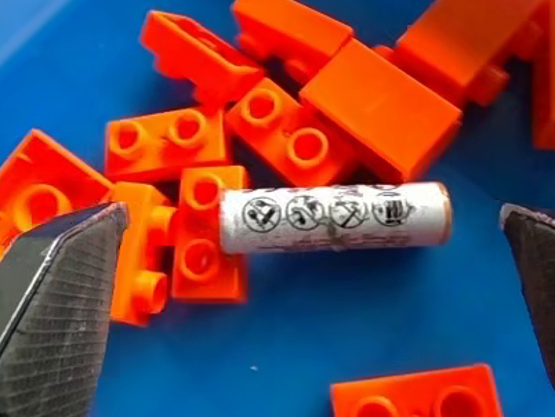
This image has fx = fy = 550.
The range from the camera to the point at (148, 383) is 129 mm.
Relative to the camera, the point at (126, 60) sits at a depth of 158 mm.
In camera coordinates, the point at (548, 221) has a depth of 88 mm.
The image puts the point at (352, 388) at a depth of 111 mm.
